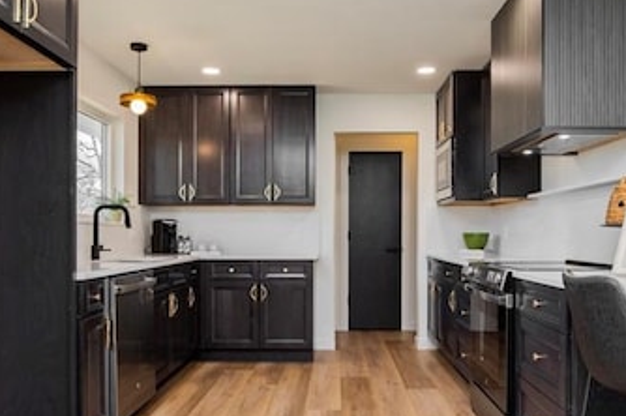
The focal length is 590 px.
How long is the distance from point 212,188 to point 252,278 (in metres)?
0.90

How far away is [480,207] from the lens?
218 inches

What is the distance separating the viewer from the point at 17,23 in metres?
2.17

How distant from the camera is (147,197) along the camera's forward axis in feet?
17.2

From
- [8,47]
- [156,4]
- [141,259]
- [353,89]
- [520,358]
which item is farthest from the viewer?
[353,89]

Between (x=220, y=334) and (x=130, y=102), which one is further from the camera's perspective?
(x=220, y=334)

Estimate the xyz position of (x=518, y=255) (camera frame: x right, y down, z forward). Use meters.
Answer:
(1.59, 0.38, 4.54)

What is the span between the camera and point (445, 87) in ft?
16.9

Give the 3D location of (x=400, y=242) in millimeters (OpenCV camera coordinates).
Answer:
(1012, 414, 6802)

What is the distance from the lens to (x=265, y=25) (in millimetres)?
3790

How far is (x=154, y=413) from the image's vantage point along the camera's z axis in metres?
3.48

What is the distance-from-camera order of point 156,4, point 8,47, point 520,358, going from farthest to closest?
1. point 156,4
2. point 520,358
3. point 8,47

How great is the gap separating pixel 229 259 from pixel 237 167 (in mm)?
834

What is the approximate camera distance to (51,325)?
2.57 m

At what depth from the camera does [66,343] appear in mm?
2573

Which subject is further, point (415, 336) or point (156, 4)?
point (415, 336)

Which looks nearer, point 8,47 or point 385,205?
point 8,47

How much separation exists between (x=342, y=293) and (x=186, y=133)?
2702mm

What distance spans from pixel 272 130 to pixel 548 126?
283 cm

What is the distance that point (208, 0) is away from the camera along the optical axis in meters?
3.42

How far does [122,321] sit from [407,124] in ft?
11.4

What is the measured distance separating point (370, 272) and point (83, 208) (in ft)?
11.5

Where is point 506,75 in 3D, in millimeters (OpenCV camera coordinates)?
(1100, -742, 3370)
